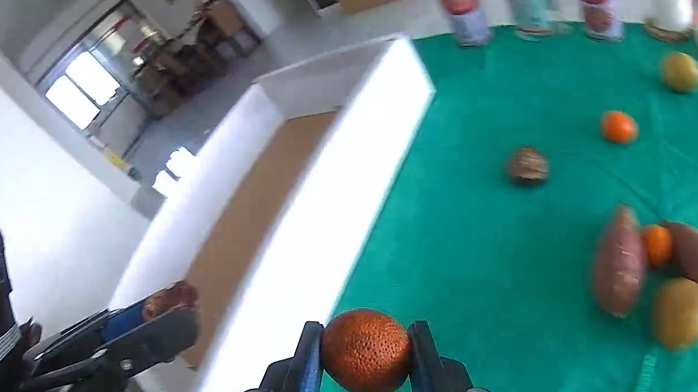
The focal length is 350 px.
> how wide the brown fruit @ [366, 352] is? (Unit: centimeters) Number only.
3.1
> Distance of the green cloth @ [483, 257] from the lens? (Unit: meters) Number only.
0.284
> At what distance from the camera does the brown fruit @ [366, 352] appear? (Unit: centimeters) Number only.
10.3
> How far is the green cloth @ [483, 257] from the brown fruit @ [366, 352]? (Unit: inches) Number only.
8.2
